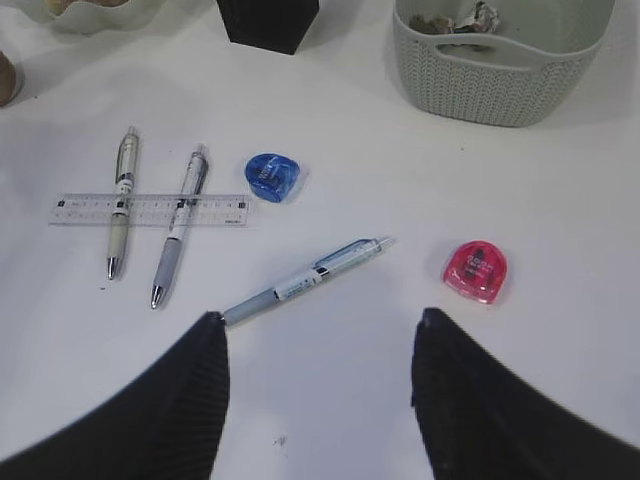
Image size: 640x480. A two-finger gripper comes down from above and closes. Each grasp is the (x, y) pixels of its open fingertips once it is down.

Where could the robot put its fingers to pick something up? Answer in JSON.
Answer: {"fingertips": [[237, 191], [311, 167]]}

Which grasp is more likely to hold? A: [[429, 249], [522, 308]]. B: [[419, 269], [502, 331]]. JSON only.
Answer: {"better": "A", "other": "slips"}

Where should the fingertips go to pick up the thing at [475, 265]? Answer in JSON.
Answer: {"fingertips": [[438, 253], [516, 294]]}

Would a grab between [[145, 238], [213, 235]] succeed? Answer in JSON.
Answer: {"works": true}

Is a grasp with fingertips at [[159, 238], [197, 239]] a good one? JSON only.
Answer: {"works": true}

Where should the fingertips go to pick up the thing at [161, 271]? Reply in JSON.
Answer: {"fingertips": [[160, 235], [196, 236]]}

